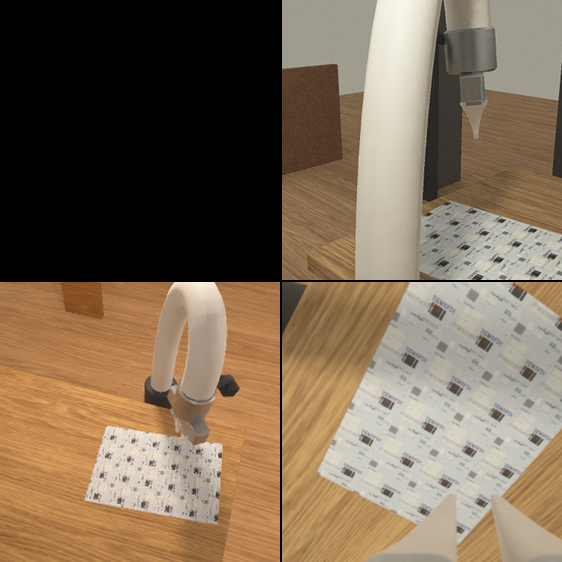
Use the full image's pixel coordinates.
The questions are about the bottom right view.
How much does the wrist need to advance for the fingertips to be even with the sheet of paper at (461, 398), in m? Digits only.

0.160

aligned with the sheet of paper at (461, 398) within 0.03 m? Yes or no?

yes

